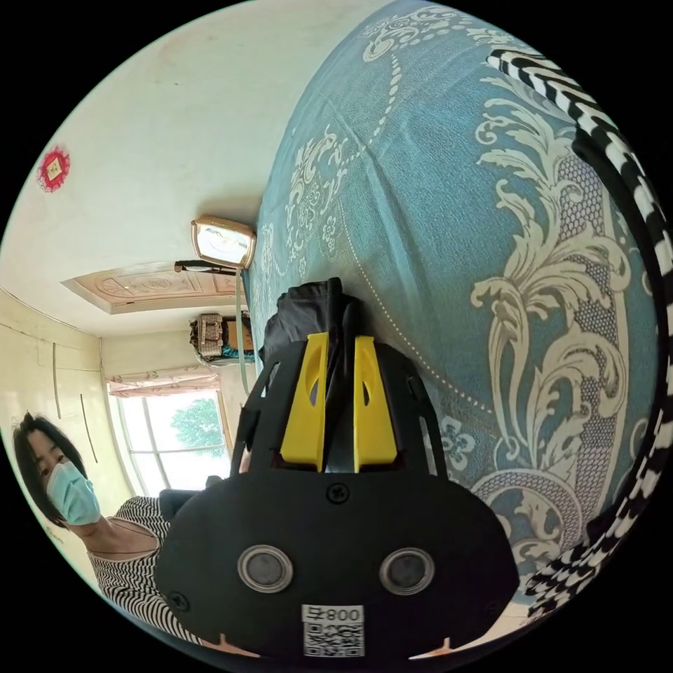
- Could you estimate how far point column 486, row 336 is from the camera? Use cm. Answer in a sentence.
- The depth of point column 486, row 336 is 9.7 centimeters.
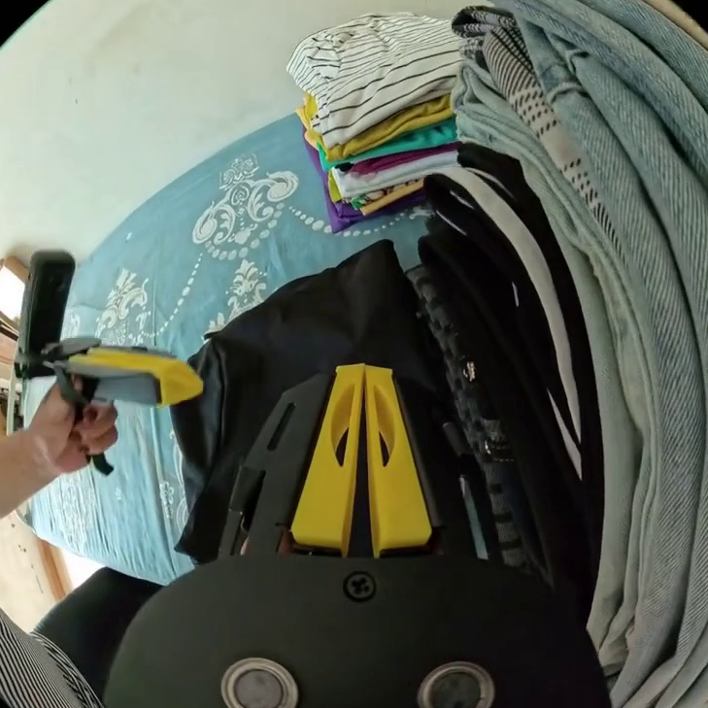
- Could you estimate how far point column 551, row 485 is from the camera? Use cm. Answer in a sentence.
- The depth of point column 551, row 485 is 12.4 centimeters.
